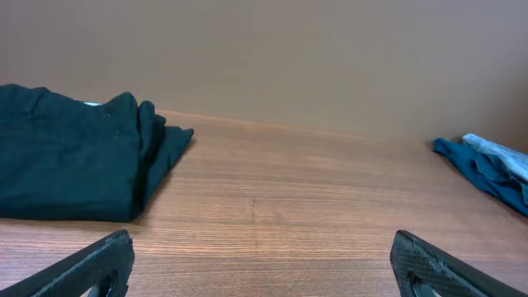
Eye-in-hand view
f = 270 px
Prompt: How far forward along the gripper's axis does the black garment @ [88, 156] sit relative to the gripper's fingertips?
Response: 22.5 centimeters.

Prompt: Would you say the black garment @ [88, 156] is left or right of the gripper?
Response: Left.

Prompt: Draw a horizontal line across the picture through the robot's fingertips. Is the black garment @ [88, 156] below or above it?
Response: Above.

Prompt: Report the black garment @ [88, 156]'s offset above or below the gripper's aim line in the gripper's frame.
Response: Down by 8.3 centimeters.

